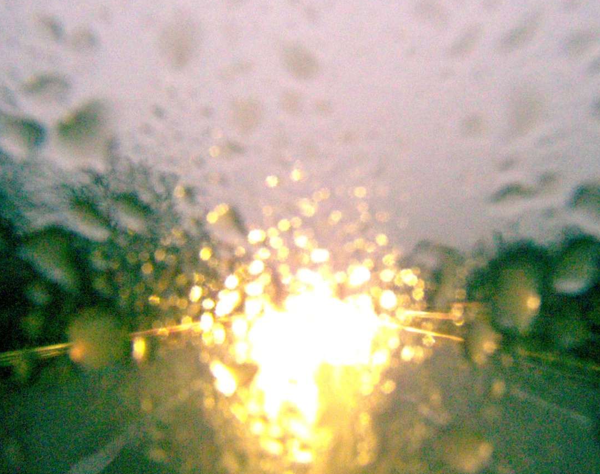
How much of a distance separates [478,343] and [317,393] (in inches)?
389

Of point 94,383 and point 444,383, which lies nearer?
point 444,383

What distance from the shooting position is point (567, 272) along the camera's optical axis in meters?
76.7

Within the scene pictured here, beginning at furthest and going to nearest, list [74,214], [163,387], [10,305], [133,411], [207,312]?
1. [74,214]
2. [207,312]
3. [10,305]
4. [163,387]
5. [133,411]

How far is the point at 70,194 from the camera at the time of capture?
188 feet

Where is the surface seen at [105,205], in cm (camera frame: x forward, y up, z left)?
(5849, 335, 2231)

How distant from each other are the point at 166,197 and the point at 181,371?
6268 centimetres

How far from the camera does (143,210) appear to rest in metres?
56.9

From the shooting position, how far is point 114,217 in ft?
186

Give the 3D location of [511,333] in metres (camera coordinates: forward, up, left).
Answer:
(18.04, -3.53, -7.68)

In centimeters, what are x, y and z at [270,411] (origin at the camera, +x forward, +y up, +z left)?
(763, -275, 48)

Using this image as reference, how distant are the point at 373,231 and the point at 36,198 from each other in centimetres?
3479

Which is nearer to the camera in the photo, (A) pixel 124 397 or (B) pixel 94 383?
(A) pixel 124 397

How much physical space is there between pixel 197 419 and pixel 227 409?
0.74 m

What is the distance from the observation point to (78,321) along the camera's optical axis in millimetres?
22851

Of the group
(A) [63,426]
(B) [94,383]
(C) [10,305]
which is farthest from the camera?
(C) [10,305]

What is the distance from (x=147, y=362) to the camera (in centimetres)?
1547

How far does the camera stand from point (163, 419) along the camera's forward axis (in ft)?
24.5

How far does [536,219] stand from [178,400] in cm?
769

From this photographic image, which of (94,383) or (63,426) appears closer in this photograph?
(63,426)

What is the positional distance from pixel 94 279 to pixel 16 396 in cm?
4637

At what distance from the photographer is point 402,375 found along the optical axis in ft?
35.6

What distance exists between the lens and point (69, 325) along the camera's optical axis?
21.1 metres
